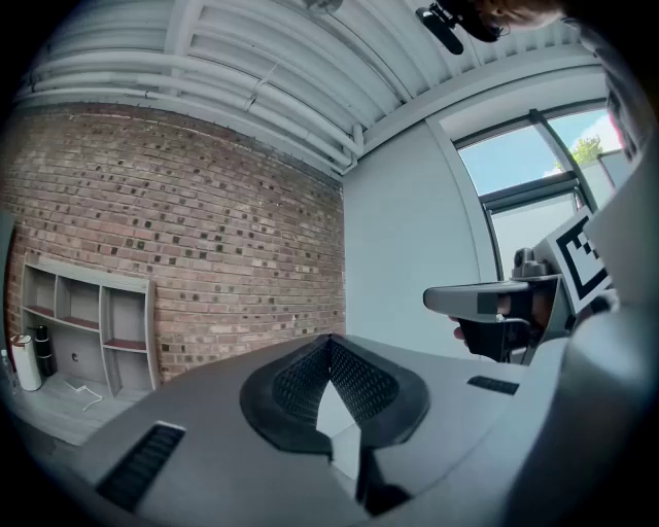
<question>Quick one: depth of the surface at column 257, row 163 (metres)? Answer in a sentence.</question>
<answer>Along the camera's viewing axis, the surface at column 257, row 163 is 1.03 m out.</answer>
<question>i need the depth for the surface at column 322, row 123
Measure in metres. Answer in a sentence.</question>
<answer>The distance from the camera to the surface at column 322, row 123 is 0.94 m.</answer>
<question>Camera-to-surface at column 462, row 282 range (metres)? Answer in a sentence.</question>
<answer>From the viewpoint of this photo, the surface at column 462, row 282 is 0.80 m away.</answer>
